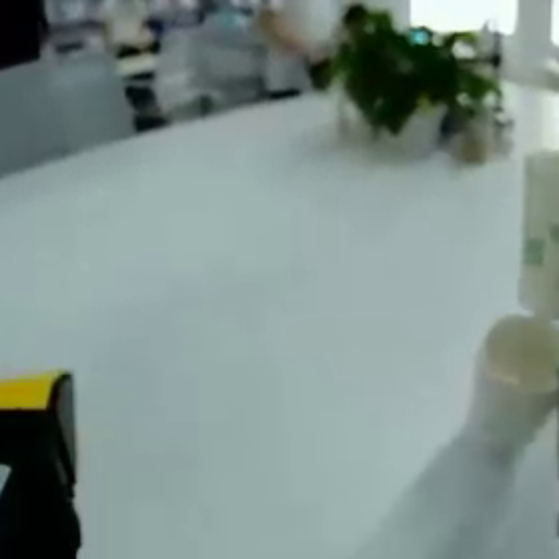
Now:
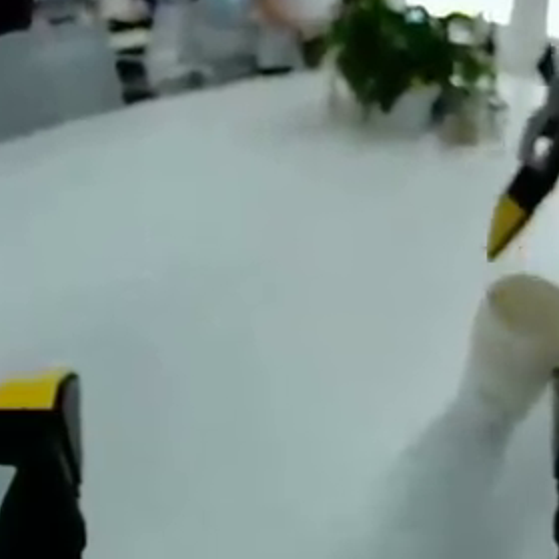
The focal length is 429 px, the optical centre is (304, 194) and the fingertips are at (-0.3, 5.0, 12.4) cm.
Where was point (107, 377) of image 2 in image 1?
[123, 397]
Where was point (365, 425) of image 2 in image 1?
[377, 447]
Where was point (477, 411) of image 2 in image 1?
[484, 440]
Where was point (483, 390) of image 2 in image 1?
[488, 423]
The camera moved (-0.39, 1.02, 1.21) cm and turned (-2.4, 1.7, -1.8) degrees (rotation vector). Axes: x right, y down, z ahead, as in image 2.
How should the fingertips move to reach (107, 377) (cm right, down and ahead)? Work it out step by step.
In image 1: (123, 397)
Lens distortion: too large to triangulate
Depth ~ 30.8 cm
Right of the camera ~ -16.6 cm
Down from the camera ~ 15.4 cm
From the fingertips = (right, down, depth) - fingertips = (-16.6, 15.4, 30.8) - (-0.3, 5.0, 12.4) = (-16.3, 10.4, 18.4) cm
Between the fingers? no
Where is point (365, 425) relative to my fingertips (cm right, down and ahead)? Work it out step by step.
In image 1: (377, 447)
Lens distortion: too large to triangulate
Depth ~ 28.4 cm
Right of the camera ~ 4.5 cm
Down from the camera ~ 17.2 cm
From the fingertips = (right, down, depth) - fingertips = (4.5, 17.2, 28.4) - (-0.3, 5.0, 12.4) = (4.8, 12.2, 16.0) cm
Between the fingers? no
